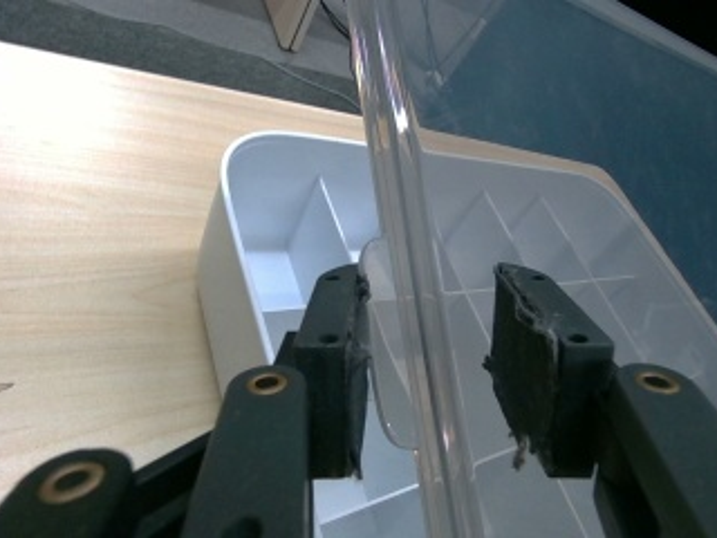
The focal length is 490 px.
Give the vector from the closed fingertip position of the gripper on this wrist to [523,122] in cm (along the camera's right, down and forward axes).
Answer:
(4.2, -6.0, 6.2)

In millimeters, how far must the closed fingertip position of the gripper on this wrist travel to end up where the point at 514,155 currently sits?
83

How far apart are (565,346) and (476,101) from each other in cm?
11.8

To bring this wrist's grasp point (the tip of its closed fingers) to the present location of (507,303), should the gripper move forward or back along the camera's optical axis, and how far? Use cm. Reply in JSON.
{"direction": "back", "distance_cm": 1.9}

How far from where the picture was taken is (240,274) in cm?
17.7

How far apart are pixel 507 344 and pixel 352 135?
326mm

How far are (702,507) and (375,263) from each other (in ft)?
0.250

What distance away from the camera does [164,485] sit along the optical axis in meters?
0.064

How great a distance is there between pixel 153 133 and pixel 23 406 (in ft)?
0.552

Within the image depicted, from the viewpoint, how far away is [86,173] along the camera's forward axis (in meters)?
0.257

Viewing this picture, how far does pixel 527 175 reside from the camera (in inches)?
6.74

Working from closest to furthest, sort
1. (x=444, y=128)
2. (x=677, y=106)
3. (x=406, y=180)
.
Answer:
(x=406, y=180) → (x=444, y=128) → (x=677, y=106)

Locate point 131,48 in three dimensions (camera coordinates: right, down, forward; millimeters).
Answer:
(-518, -505, 1136)

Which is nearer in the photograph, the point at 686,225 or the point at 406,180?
the point at 406,180

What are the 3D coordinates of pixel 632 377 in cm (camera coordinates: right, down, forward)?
(3.8, 1.5, 6.5)

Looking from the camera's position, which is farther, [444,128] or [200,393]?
[200,393]

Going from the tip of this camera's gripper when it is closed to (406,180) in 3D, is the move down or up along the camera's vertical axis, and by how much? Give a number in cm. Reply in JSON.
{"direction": "up", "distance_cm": 2.7}

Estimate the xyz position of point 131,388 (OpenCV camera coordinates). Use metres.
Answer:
(-0.095, 0.050, 0.209)

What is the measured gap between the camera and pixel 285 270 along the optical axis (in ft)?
0.911

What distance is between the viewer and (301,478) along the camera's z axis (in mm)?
52

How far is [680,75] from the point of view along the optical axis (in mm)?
224

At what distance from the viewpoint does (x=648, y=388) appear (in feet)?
0.205

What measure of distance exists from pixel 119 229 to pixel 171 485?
0.692 ft

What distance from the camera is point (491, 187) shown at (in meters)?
0.161

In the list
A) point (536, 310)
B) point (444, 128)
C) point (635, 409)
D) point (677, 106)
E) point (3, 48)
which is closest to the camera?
point (635, 409)

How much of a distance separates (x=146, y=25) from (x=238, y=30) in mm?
267

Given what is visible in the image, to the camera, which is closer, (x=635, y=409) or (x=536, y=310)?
(x=635, y=409)
